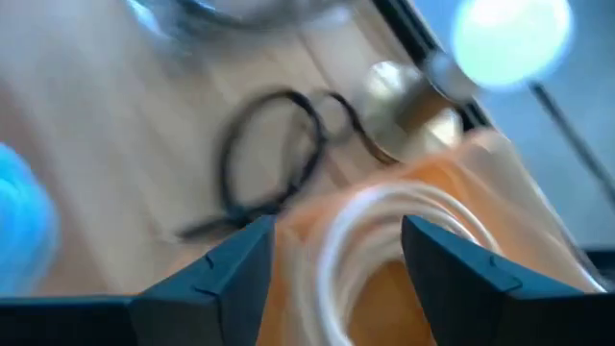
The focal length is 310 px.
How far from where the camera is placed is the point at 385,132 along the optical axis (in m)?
0.27

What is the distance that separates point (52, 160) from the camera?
0.23m

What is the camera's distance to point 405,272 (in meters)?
0.26

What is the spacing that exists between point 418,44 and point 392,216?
0.19 meters

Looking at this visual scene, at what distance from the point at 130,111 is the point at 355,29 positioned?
22.0 cm

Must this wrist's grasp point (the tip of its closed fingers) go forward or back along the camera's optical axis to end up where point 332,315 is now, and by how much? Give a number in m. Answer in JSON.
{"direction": "forward", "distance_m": 0.080}

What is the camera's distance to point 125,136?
9.45 inches

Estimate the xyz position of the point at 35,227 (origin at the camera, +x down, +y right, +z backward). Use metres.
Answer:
(0.035, -0.182, -0.201)

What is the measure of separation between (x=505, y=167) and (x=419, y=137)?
0.07 m

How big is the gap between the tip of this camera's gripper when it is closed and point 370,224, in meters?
0.11

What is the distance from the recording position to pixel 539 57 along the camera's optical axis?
0.17 metres

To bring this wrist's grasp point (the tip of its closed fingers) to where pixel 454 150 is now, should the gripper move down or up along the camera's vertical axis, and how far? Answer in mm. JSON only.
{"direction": "up", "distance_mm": 37}

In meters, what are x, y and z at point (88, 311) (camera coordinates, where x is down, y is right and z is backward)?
(0.015, -0.025, -0.034)

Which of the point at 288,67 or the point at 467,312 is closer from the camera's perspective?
the point at 467,312

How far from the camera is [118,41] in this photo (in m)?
0.26

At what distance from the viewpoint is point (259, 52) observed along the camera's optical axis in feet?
0.93

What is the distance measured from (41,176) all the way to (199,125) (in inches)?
4.53

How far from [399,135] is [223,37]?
0.18 m

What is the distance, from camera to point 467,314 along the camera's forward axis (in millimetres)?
70

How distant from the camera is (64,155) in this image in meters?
0.23

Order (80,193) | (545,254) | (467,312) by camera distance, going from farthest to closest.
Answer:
(545,254), (80,193), (467,312)

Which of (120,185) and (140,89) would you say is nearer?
(120,185)

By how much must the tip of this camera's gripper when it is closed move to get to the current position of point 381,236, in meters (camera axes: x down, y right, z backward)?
(0.025, 0.037, -0.107)

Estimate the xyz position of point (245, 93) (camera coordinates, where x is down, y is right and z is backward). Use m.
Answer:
(-0.070, -0.059, -0.270)

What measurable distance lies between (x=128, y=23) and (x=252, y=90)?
11.9 cm

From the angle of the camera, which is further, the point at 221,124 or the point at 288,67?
the point at 288,67

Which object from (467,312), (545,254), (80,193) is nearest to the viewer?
(467,312)
